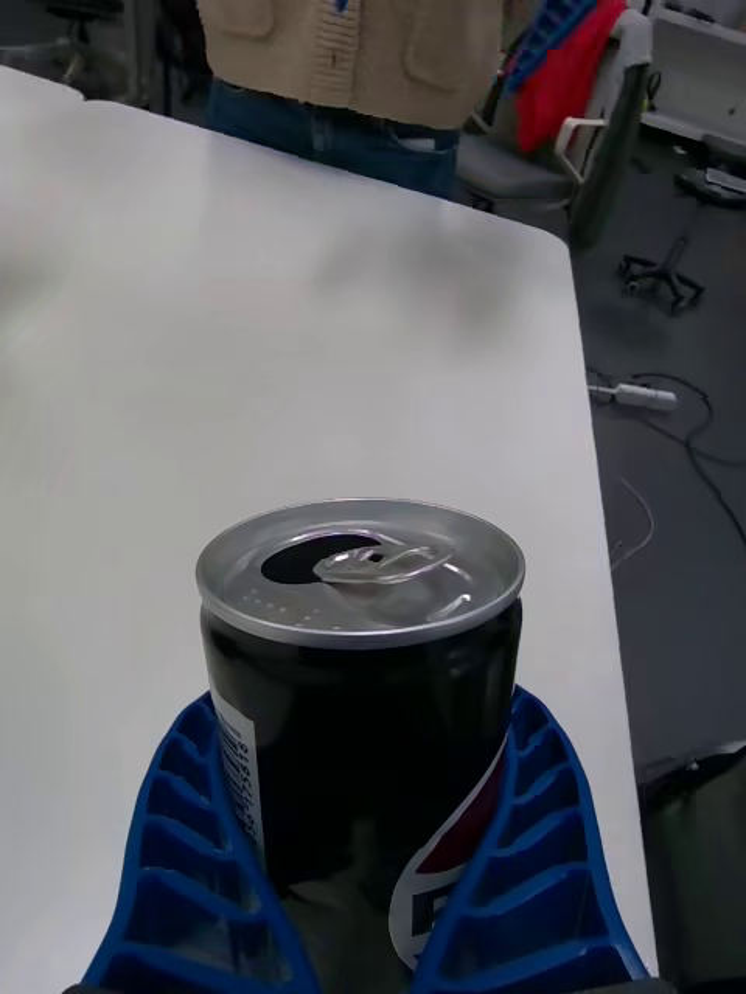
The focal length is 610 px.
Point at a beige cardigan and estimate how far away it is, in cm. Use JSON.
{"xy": [366, 55], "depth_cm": 63.3}
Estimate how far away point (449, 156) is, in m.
0.76
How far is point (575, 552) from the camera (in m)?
0.36
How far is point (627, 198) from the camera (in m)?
3.70
